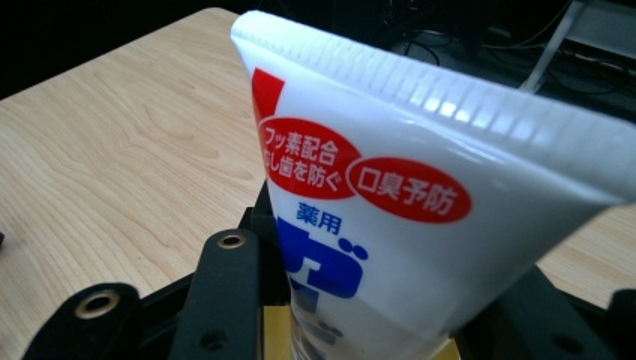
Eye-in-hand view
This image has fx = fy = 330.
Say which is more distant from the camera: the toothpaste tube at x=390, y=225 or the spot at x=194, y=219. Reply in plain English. The spot at x=194, y=219.
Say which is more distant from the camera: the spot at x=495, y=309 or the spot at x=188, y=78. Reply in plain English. The spot at x=188, y=78.
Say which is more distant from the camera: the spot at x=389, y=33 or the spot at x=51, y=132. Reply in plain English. The spot at x=389, y=33.
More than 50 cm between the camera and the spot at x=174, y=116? no
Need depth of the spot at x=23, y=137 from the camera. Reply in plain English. Approximately 36.0 cm.
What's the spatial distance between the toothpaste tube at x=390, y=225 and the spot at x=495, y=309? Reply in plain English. Close to 2.8 cm.
